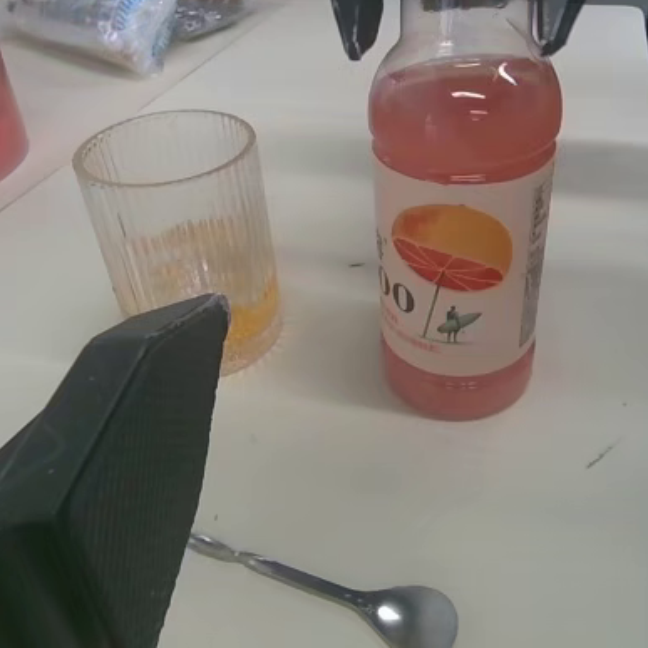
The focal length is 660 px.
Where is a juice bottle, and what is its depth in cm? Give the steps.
Location: (464, 99)
Endpoints: (372, 132), (556, 132)
Apparent span = 556 - 372 = 184 px
Actual span ≈ 5.7 cm
Distance from the camera = focal length × actual span / apparent span = 660 × 5.7 / 184 = 20.4 cm
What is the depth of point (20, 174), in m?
0.436
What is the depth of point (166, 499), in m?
0.074
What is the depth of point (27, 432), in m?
0.063
